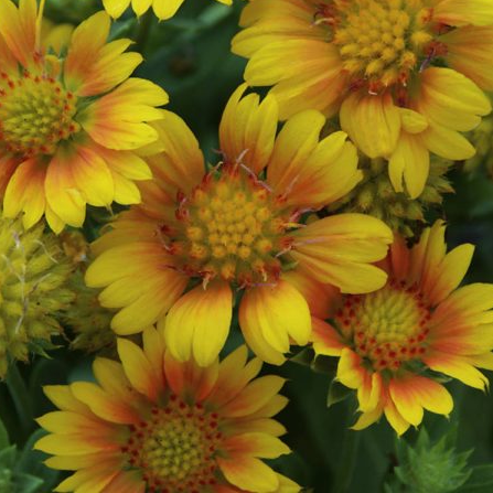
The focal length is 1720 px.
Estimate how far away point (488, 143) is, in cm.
41.0
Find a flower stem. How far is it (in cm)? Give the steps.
Position in the image: (20, 398)
Edge pixels: (10, 363), (30, 432)
Size in the image = √((30 − 10)² + (432 − 363)²) = 72 px
True size ≈ 1.6 cm
Depth = focal length × true size ÷ size in the image = 1720 × 1.6 ÷ 72 = 38.2 cm
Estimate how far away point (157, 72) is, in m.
0.477
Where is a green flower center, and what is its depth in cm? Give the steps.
Position in the image: (385, 325)
Edge pixels: (334, 319), (428, 330)
Size in the image = √((428 − 334)² + (330 − 319)²) = 95 px
True size ≈ 2.1 cm
Depth = focal length × true size ÷ size in the image = 1720 × 2.1 ÷ 95 = 38.0 cm
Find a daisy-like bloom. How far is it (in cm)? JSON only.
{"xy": [389, 32], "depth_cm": 37.9}
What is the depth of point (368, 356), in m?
0.376
